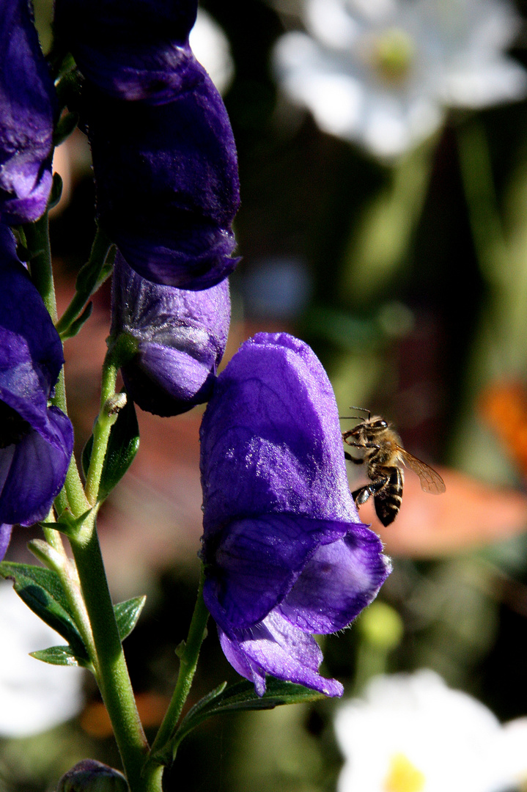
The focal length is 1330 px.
The longest visible dimension of the monkshood flower at column 279, row 516 is 41 mm.
To fit around the flower petal at column 273, row 438, the fingers should spread 17 mm.
Going straight from the monkshood flower at column 279, row 516 to the flower petal at column 273, row 438 covers 10 mm.
The real width of the monkshood flower at column 279, row 516 is roughly 18 mm.
In camera coordinates, the monkshood flower at column 279, row 516 has a depth of 153 mm.
